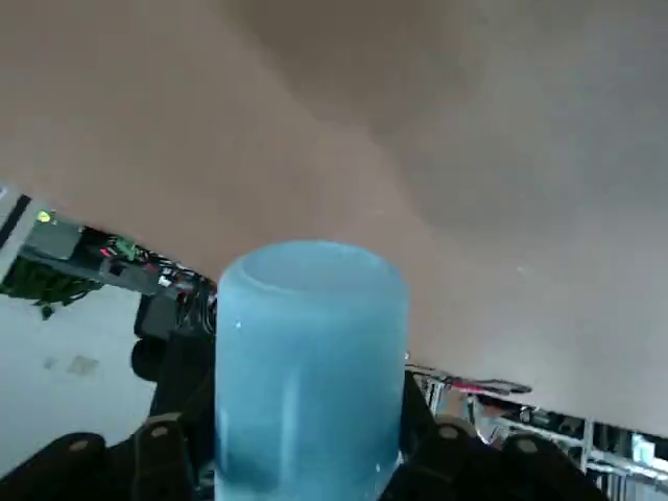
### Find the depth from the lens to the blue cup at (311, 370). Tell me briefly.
Close to 10.0 cm.

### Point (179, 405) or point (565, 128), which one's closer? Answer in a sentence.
Point (565, 128) is nearer the lens.

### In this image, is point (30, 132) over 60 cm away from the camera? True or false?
False

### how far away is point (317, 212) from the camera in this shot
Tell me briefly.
Somewhere near 26.3 cm.

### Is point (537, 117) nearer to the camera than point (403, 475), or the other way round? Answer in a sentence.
Point (403, 475) sits closer.

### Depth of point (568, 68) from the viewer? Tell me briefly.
Approximately 11.3 cm.

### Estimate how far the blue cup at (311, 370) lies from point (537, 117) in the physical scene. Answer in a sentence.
I'd say 10.9 cm.

